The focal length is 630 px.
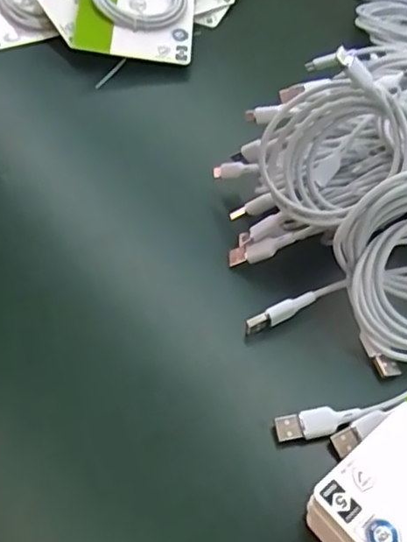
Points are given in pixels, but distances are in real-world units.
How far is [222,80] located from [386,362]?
29.6 centimetres

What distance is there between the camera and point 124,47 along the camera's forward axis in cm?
51.9

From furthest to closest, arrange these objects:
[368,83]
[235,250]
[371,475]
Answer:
[235,250] > [368,83] > [371,475]

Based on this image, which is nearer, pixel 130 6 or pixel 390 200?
pixel 390 200

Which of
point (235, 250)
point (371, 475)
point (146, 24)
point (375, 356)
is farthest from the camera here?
point (146, 24)

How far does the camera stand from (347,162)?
36.8 centimetres

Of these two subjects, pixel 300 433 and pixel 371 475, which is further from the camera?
pixel 300 433

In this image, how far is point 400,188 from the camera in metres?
0.331

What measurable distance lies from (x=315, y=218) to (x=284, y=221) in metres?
0.030

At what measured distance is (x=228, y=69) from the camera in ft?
1.785

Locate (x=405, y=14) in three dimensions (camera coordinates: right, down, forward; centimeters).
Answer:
(18.9, -24.0, 55.9)

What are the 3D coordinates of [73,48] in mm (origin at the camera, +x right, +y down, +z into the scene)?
(-109, -186, 522)

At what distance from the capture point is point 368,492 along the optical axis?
10.90 inches

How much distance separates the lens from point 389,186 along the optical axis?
0.330 meters

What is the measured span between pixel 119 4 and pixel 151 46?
45 mm

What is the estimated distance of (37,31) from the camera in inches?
21.63

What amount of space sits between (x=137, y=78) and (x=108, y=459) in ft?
1.502

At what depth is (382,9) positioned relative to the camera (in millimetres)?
559

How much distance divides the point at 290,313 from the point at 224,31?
0.316m

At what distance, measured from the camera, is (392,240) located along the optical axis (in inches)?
13.76

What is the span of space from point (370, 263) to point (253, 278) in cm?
8.2

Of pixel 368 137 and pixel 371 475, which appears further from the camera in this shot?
pixel 368 137

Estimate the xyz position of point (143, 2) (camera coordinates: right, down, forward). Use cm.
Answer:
(-5.1, -23.1, 52.8)
